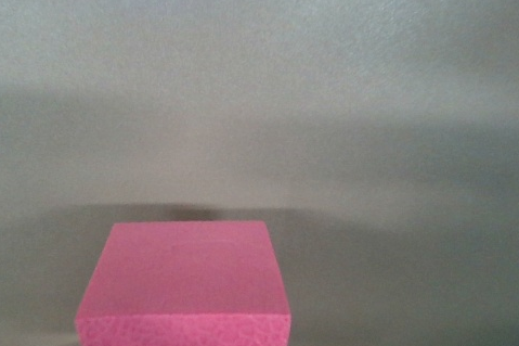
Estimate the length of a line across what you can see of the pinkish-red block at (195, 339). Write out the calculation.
True size ≈ 5.8 cm
Edges: (80, 339), (287, 339)
Apparent size = 287 - 80 = 207 px
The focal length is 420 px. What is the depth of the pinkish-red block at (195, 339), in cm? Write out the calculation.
Distance from the camera = focal length × true size / apparent size = 420 × 5.8 / 207 = 11.8 cm
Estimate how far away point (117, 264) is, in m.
0.14
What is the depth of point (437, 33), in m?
0.19
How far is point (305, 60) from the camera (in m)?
0.19
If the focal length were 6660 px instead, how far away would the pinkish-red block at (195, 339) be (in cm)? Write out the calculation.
Distance from the camera = focal length × true size / apparent size = 6660 × 5.8 / 207 = 186.6 cm
